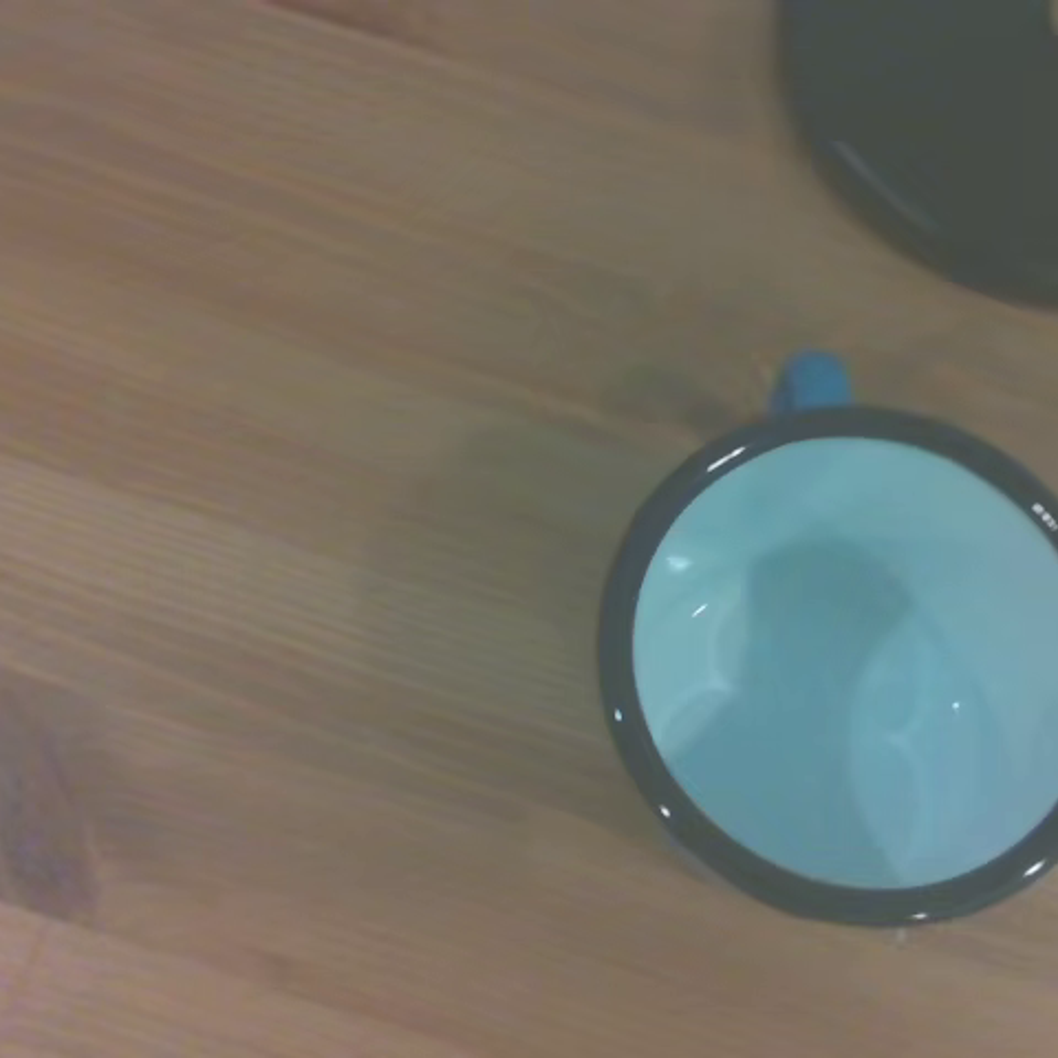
- Which vertical edge of the frame is not the closest one to the mug, right or left?
(A) left
(B) right
- (A)
- If the wrist turned the camera toward the mug, would it be turning left or right?
(A) left
(B) right
- (B)
